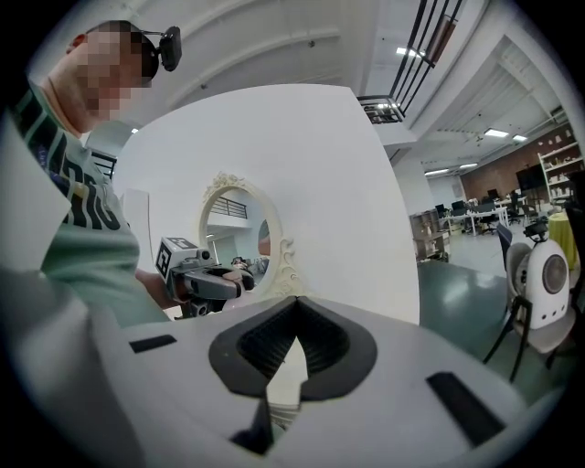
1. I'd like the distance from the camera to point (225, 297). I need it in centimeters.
17.7 centimeters
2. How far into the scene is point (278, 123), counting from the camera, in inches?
27.4 inches
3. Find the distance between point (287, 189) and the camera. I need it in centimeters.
67.0 centimeters
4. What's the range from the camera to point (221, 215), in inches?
30.6 inches
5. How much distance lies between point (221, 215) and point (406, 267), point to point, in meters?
1.056 meters
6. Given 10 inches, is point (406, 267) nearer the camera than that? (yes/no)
no
